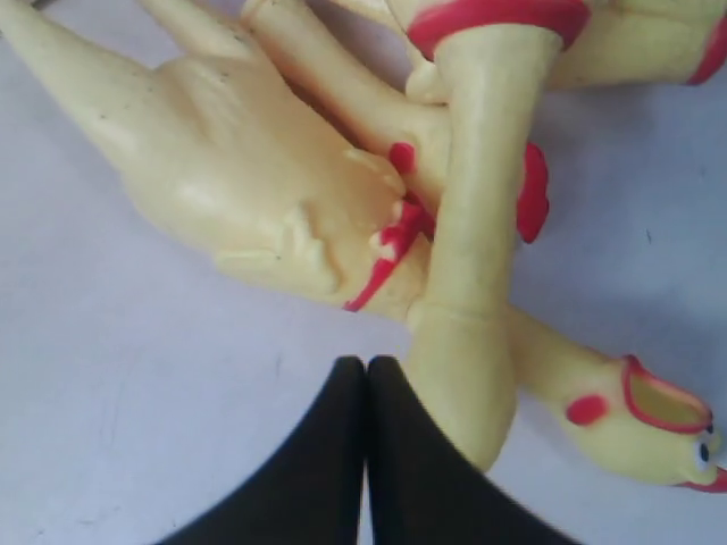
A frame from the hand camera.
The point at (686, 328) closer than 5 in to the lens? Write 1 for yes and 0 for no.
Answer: 0
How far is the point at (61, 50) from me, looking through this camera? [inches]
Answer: 7.4
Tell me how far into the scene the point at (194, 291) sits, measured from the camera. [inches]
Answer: 10.7
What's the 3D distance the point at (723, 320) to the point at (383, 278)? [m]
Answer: 0.159
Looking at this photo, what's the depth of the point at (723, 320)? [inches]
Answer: 9.8
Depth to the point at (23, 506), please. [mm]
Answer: 260
